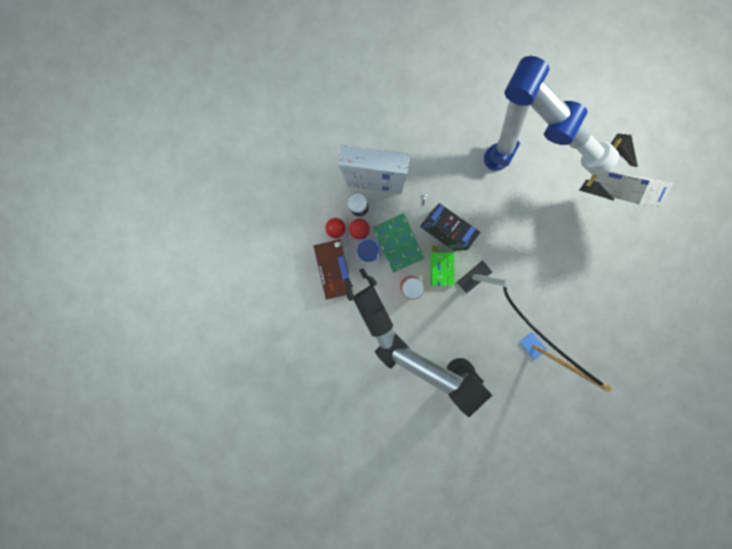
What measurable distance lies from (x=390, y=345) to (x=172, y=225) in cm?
90.3

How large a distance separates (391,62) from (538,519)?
1.707 meters

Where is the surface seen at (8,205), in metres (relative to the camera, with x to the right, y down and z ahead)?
(-1.319, -0.255, 1.368)

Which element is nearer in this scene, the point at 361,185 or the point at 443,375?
the point at 443,375

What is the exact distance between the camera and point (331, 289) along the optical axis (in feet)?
4.186

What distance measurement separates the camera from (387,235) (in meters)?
1.303

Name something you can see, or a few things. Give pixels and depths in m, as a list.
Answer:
- can (412, 287): 1.209 m
- book (398, 243): 1.302 m
- box (635, 188): 0.974 m

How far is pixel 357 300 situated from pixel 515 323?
0.611 m

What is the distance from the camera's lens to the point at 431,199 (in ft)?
4.275

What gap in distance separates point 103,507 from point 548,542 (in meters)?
1.654

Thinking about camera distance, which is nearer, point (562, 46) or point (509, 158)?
point (509, 158)

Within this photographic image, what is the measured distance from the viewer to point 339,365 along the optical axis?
1.341m

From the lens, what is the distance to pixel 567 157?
4.192ft

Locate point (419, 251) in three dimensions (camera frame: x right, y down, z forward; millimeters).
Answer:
(187, -82, 1301)

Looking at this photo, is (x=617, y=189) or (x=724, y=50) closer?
(x=617, y=189)

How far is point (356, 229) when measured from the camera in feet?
4.106

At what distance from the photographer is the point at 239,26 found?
1306 mm

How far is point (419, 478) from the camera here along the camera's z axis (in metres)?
1.346
